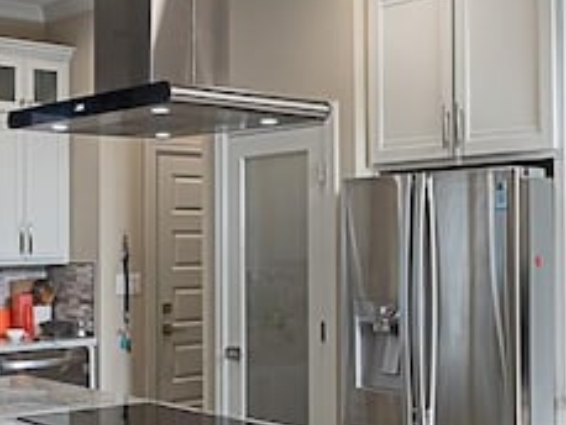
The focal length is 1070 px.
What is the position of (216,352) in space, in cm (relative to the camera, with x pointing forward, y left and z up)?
(516, 32, -68)

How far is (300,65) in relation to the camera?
16.1 feet

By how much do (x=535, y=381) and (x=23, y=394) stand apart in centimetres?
184

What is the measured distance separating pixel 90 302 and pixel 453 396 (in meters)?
2.92

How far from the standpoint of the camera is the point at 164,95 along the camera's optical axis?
2.78 meters

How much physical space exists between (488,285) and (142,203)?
3.08m

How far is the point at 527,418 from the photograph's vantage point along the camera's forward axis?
12.7 ft

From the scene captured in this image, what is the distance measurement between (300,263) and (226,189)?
605 millimetres

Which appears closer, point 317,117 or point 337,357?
point 317,117

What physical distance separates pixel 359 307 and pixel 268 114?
150 cm

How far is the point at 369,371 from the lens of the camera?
435cm

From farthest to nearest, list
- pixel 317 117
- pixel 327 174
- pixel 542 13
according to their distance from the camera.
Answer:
pixel 327 174 → pixel 542 13 → pixel 317 117

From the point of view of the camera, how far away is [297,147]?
487 cm

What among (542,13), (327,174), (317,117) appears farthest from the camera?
(327,174)

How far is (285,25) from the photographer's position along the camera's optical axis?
4990 millimetres

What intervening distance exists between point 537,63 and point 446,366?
1.19m

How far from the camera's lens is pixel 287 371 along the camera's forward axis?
485cm

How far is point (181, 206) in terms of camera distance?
673cm

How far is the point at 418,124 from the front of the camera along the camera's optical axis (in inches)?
175

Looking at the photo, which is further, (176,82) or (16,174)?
(16,174)

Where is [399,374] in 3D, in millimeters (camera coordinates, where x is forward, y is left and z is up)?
(4220, -458, -640)

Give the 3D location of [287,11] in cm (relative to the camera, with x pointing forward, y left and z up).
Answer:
(498, -2, 94)
